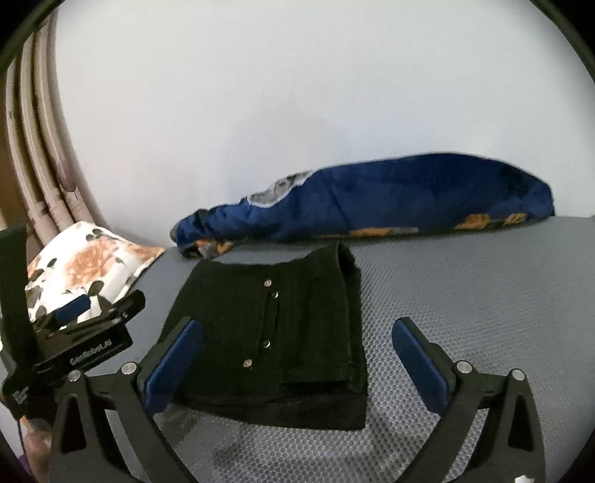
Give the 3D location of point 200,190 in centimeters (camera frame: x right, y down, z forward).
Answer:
(-27.1, -17.5, 59.6)

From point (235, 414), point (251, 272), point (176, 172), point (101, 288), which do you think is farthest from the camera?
point (176, 172)

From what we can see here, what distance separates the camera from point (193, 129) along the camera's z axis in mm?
486

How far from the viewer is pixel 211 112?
0.450 m

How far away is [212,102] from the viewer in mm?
434

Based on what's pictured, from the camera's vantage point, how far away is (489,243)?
31.2 centimetres

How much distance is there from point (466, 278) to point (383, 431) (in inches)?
9.93

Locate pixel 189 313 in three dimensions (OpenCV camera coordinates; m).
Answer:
(-0.134, 0.077, 0.259)

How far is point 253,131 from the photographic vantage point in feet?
1.540

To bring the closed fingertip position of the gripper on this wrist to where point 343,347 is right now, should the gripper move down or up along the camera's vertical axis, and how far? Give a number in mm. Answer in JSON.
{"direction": "down", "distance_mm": 40}

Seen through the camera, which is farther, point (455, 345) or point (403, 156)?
point (403, 156)

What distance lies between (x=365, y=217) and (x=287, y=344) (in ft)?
0.962

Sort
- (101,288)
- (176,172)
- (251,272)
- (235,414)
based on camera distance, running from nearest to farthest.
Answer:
(235,414) → (251,272) → (101,288) → (176,172)

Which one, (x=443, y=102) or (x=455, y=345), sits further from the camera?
(x=443, y=102)

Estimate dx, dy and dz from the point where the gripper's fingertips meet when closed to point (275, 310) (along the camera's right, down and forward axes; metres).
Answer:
(-0.023, 0.026, 0.110)

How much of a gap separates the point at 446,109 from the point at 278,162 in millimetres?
406

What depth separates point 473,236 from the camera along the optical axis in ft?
1.114

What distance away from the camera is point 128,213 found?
72.5 cm

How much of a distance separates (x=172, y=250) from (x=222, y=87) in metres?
0.447

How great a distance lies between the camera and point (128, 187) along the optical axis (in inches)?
25.52

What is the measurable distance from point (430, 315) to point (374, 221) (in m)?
0.210

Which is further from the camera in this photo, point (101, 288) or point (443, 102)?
point (101, 288)

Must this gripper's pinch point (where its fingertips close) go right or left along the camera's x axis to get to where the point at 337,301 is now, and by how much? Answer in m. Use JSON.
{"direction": "right", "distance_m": 0.039}

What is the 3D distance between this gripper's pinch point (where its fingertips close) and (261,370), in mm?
96

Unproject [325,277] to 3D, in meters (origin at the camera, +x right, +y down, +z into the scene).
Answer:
(0.032, 0.028, 0.248)

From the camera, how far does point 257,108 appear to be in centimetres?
43.2

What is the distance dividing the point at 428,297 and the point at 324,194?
25.9 centimetres
